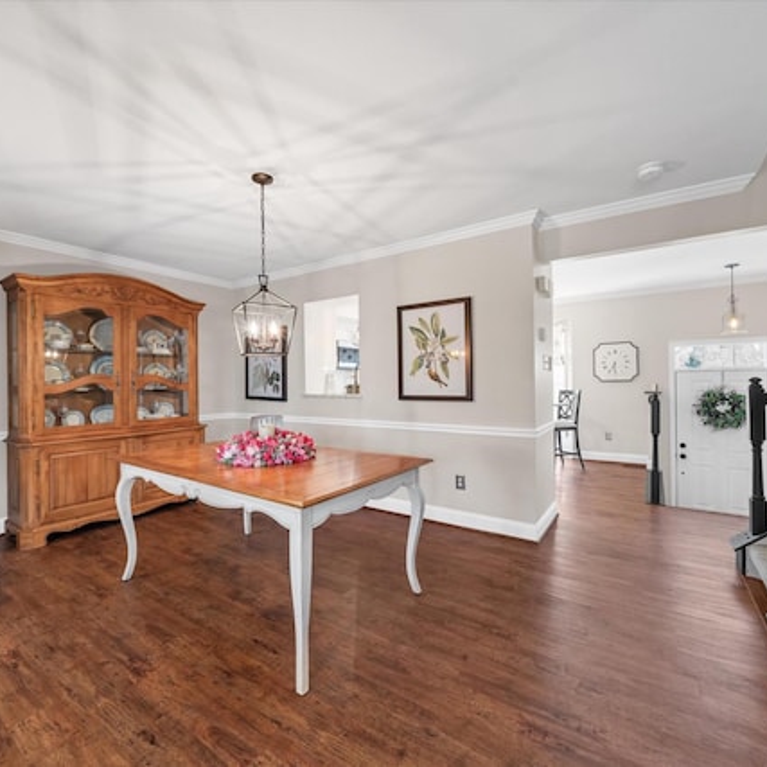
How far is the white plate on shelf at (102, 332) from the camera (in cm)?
367.4
